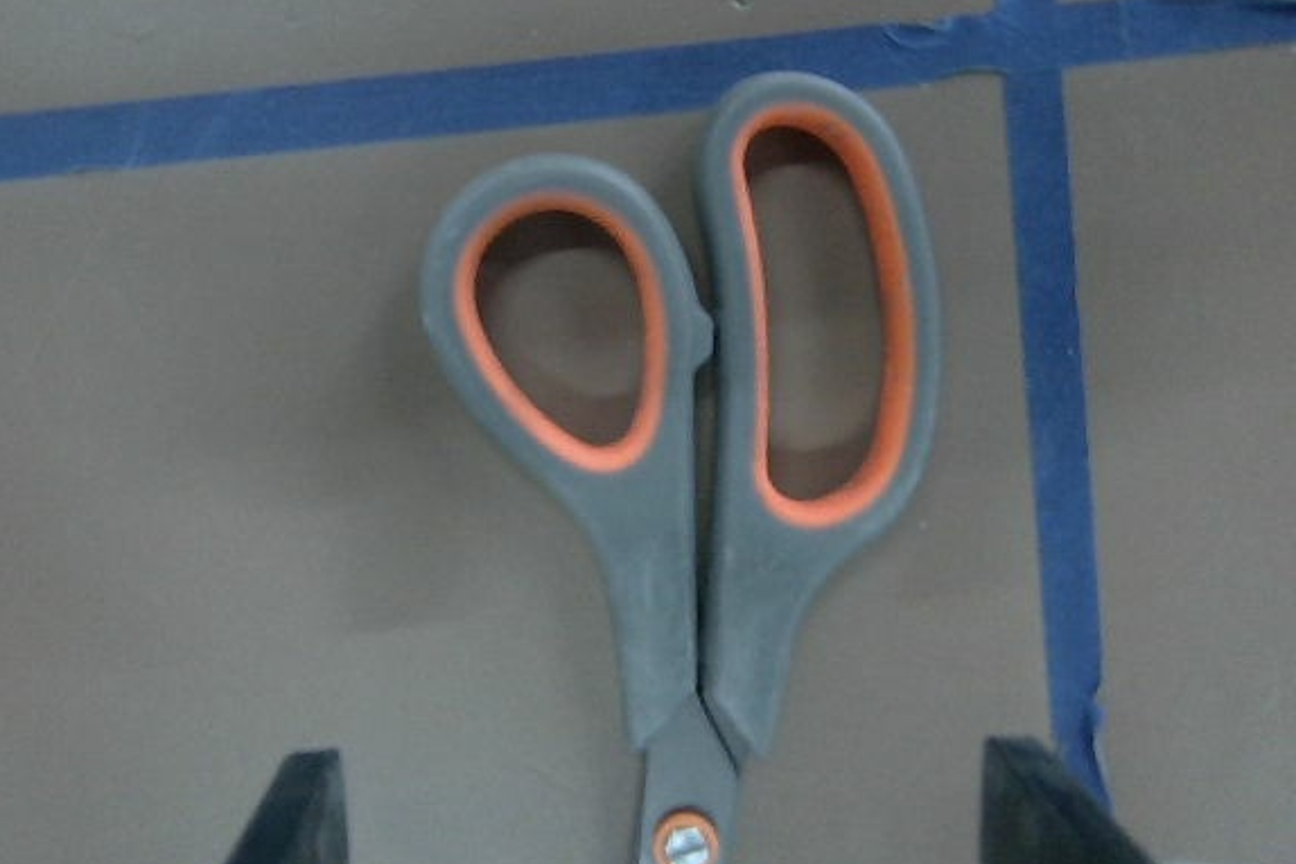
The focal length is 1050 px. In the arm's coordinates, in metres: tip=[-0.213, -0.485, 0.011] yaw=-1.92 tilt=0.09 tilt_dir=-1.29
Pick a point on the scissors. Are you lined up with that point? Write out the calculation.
Scissors: at (705, 621)
Going straight down, the gripper lands at: (648, 745)
Gap right in the image ≈ 0.009 m
Gap up in the image ≈ 0.021 m
Image right, in the arm's axes = (cos(yaw), sin(yaw)) = (cos(-1.92), sin(-1.92)) = (-0.342, -0.940)
Image up, in the arm's axes = (-sin(yaw), cos(yaw)) = (0.940, -0.342)
Move = gap right × image right + gap up × image up = 0.009 × (-0.342, -0.940) + 0.021 × (0.940, -0.342) = (0.017, -0.016) m
Goal = tip + move = (-0.213, -0.485) + (0.017, -0.016) = (-0.196, -0.501) m
Distance to move = √(0.017² + (-0.016)²) = 0.023 m
Lined up (within 0.02 m)? 0.023 ≥ 0.02, so no
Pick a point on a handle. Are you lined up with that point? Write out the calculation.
Handle: at (777, 542)
Going straight down, the gripper lands at: (648, 745)
Gap right in the image ≈ 0.020 m
Gap up in the image ≈ 0.034 m
Image right, in the arm's axes = (cos(yaw), sin(yaw)) = (cos(-1.92), sin(-1.92)) = (-0.342, -0.940)
Image up, in the arm's axes = (-sin(yaw), cos(yaw)) = (0.940, -0.342)
Move = gap right × image right + gap up × image up = 0.020 × (-0.342, -0.940) + 0.034 × (0.940, -0.342) = (0.025, -0.030) m
Goal = tip + move = (-0.213, -0.485) + (0.025, -0.030) = (-0.188, -0.515) m
Distance to move = √(0.025² + (-0.030)²) = 0.039 m
Lined up (within 0.02 m)? 0.039 ≥ 0.02, so no
